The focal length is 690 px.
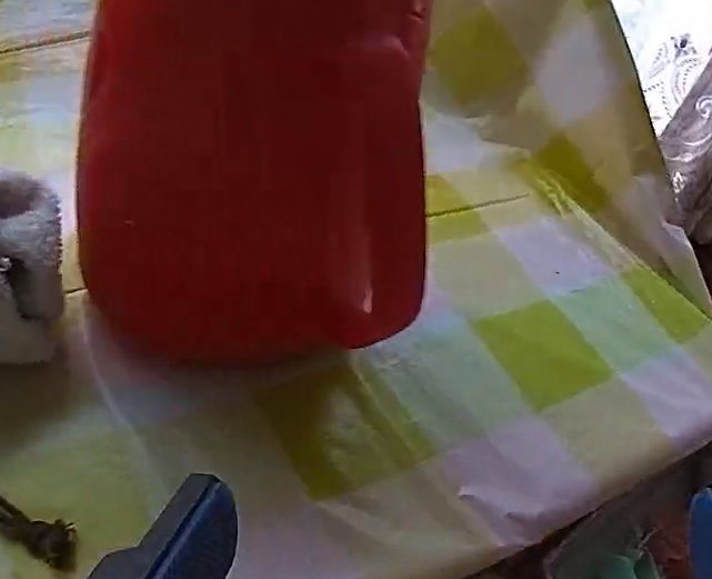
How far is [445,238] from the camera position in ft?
1.197

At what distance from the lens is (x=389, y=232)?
0.203m

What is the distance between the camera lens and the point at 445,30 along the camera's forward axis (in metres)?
0.456

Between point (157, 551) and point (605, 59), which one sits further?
point (605, 59)

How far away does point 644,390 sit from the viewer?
31.4cm

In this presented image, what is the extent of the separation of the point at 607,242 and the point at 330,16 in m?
0.262

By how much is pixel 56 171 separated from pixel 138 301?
0.457 feet

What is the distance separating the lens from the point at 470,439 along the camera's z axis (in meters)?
0.274

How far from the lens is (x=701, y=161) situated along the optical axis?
1190mm

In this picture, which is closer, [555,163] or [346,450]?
[346,450]

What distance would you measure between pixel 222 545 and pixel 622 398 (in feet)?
0.819

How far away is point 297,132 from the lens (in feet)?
0.653

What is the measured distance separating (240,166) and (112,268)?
74 mm

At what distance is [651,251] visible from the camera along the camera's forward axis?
388 mm

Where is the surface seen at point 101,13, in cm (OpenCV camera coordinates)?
(-8.7, -9.0, 20.4)

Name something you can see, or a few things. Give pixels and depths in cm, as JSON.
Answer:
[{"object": "checked tablecloth", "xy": [471, 245], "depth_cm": 36.6}, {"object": "red flask", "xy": [260, 67], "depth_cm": 18.9}]

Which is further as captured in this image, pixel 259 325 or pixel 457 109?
pixel 457 109

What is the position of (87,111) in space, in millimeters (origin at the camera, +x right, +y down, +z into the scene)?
(-96, -62, 223)
